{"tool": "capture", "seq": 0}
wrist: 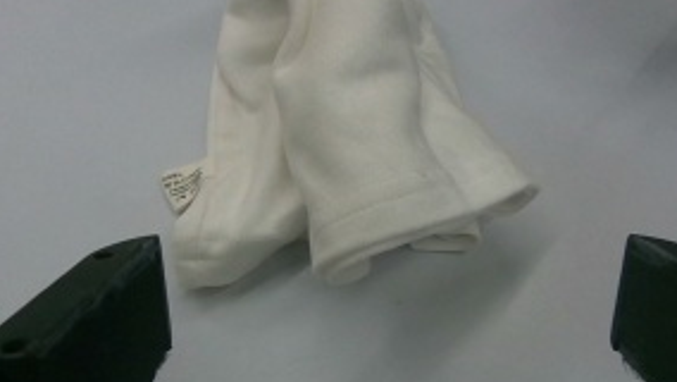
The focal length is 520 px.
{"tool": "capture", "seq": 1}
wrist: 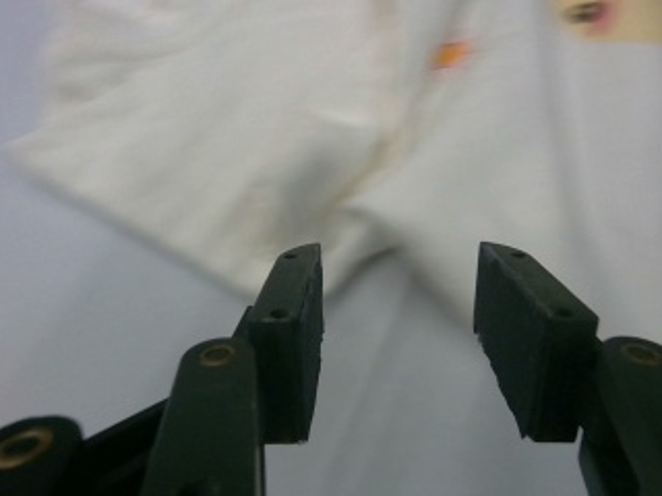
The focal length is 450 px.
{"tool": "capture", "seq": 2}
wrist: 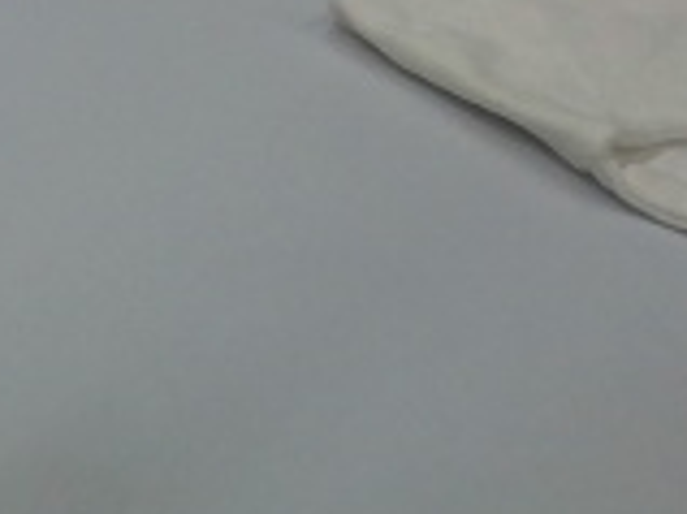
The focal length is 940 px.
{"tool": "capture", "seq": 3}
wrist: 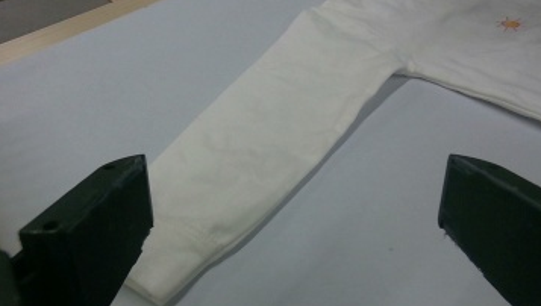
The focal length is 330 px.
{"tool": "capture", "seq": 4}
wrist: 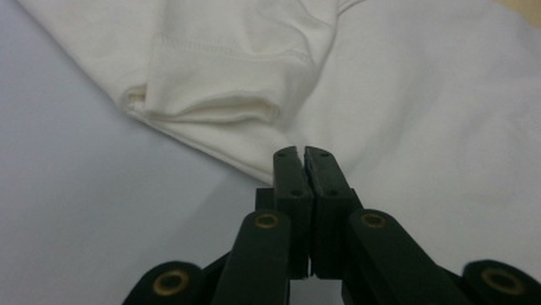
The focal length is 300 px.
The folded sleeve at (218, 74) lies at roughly 5 inches from the camera.
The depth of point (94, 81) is 5 inches.
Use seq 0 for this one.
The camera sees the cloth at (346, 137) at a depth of 6 inches.
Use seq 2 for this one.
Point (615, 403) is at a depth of 10 inches.
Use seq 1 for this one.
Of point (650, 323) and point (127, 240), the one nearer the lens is point (650, 323).
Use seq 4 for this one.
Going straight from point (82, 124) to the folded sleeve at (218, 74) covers 3 inches.
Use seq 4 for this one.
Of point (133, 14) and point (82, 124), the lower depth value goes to point (82, 124).
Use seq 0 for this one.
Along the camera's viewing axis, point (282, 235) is 7 inches out.
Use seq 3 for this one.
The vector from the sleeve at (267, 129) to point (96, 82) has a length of 6 inches.
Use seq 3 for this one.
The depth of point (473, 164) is 3 inches.
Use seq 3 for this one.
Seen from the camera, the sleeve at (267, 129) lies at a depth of 9 inches.
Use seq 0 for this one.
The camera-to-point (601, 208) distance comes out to 8 inches.
